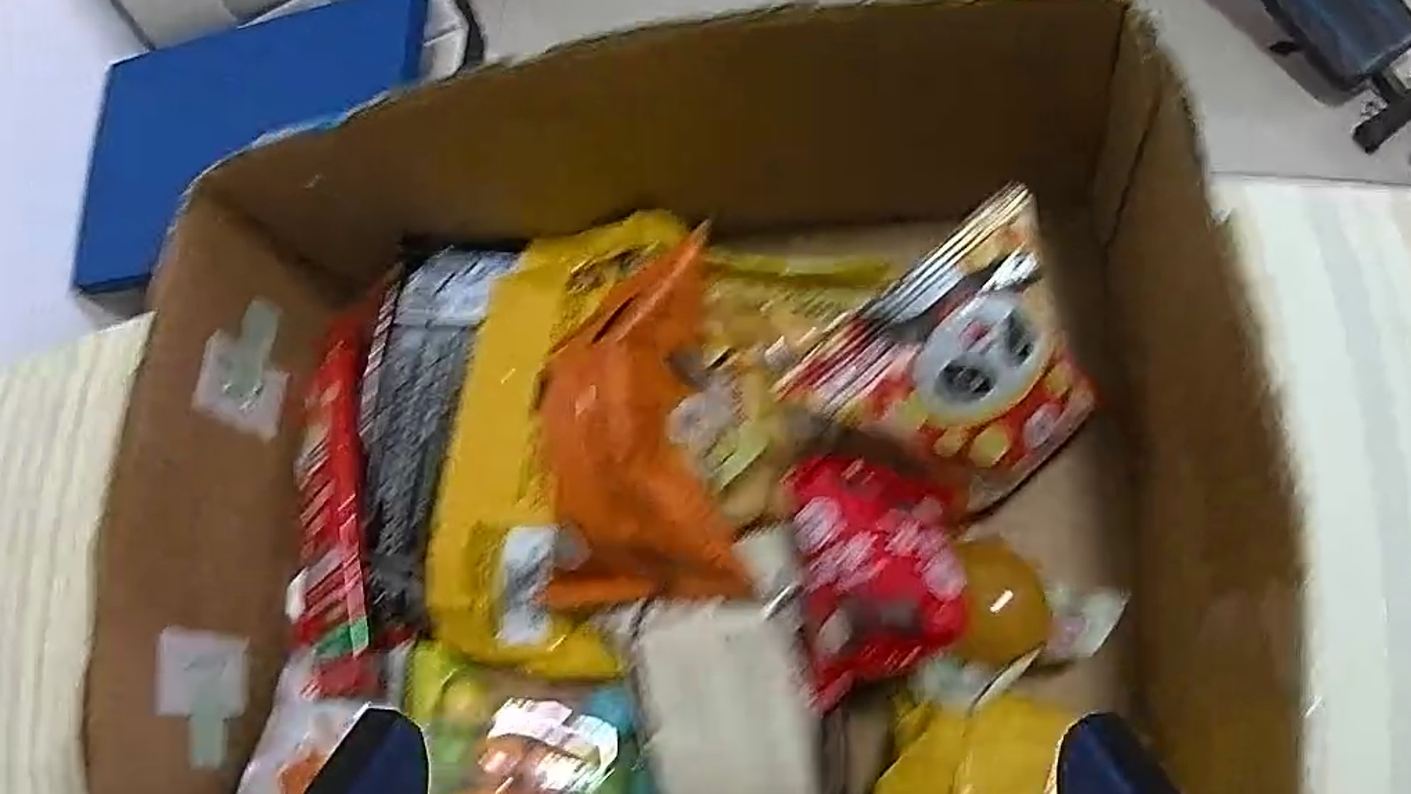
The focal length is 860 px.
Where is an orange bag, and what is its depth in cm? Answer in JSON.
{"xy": [634, 444], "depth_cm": 21.6}
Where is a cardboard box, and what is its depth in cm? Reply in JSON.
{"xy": [1202, 319], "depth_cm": 18.2}
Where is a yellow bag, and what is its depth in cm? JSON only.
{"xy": [496, 430], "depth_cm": 27.2}
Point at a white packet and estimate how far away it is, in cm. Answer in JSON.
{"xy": [731, 762], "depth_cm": 22.7}
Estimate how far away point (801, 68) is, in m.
0.218
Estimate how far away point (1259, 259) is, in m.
0.273
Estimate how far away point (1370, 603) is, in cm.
23.2
